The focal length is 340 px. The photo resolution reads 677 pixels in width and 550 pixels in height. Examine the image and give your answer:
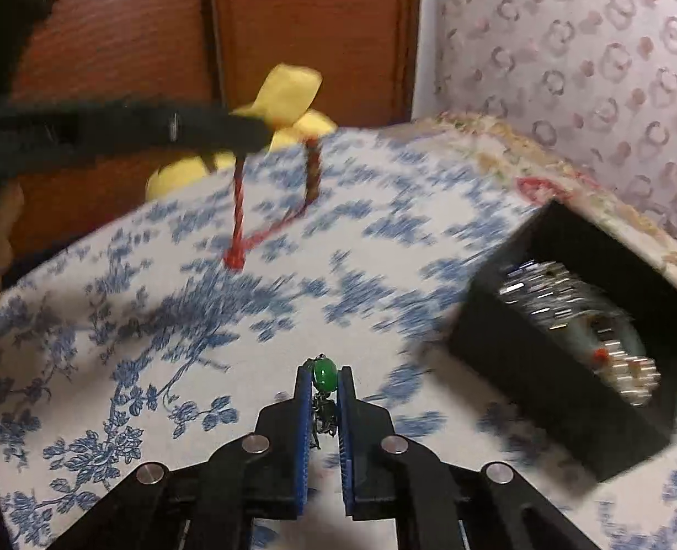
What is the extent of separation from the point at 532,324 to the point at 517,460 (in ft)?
0.228

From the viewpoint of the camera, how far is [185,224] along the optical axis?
10.30 inches

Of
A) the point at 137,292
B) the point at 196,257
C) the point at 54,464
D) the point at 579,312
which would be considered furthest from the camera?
the point at 196,257

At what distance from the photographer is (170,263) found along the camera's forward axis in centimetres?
22.6

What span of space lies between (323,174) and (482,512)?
1.002 ft

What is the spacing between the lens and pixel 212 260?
22.8 centimetres

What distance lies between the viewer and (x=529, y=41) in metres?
1.324

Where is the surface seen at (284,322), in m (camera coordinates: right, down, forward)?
(-0.030, 0.027, 0.190)

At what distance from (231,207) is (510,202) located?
0.847 feet

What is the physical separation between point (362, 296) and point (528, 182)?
0.992 meters

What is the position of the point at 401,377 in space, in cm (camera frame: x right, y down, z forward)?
(3.3, 5.2, 16.6)

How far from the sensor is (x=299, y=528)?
11.1cm

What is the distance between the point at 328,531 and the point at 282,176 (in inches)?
11.50

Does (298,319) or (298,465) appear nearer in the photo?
(298,465)

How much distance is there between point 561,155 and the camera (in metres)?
1.568

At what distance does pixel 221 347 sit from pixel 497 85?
6.988ft

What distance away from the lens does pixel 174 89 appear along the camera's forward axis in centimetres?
64.0

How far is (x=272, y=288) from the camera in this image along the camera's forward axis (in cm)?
21.0

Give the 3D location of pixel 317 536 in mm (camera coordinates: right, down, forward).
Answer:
(-7, 106, 109)

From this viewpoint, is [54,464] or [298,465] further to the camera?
[54,464]

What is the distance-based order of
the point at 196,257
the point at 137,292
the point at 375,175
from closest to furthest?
1. the point at 137,292
2. the point at 196,257
3. the point at 375,175

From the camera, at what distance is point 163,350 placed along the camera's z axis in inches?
6.83
